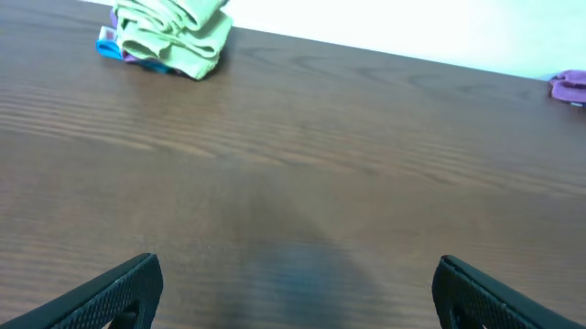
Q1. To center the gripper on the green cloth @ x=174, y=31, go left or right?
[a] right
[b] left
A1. [b] left

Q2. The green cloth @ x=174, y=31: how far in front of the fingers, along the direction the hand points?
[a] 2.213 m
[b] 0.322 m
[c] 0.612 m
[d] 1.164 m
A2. [b] 0.322 m

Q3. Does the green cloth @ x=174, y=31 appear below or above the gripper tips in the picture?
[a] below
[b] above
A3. [b] above

